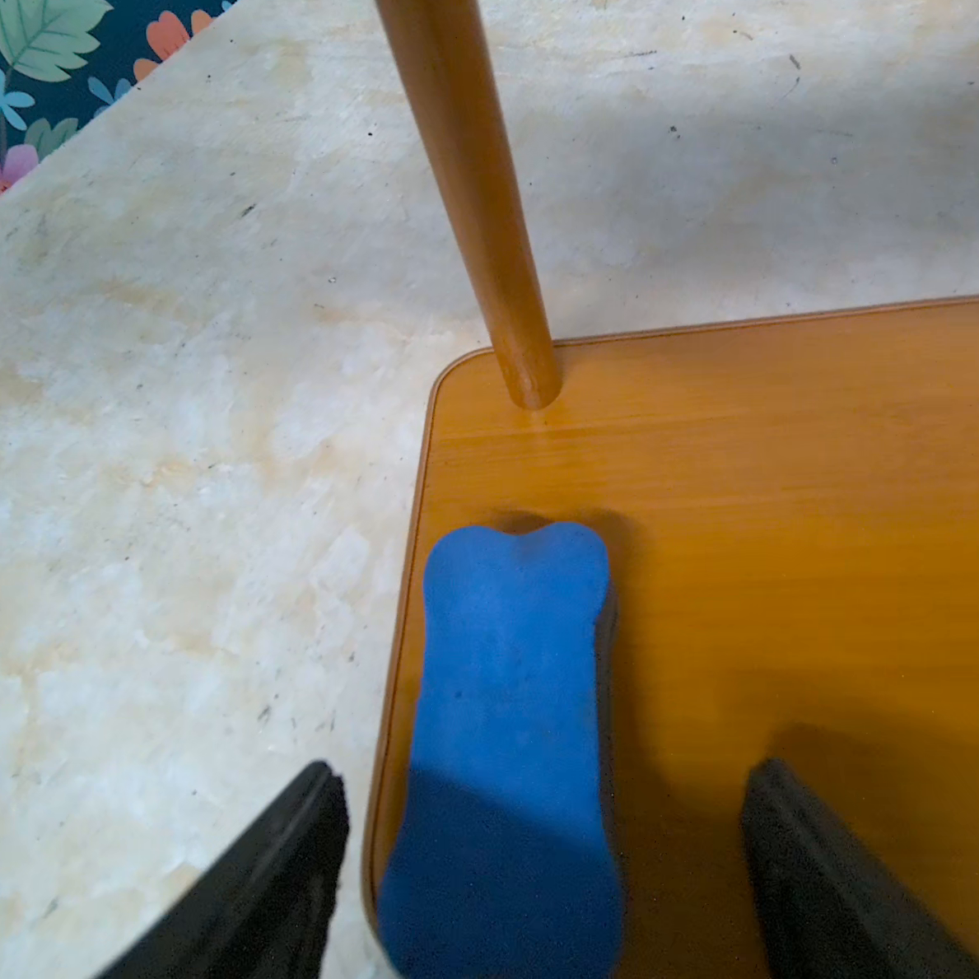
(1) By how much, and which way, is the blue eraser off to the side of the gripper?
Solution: 0.2 in to the left
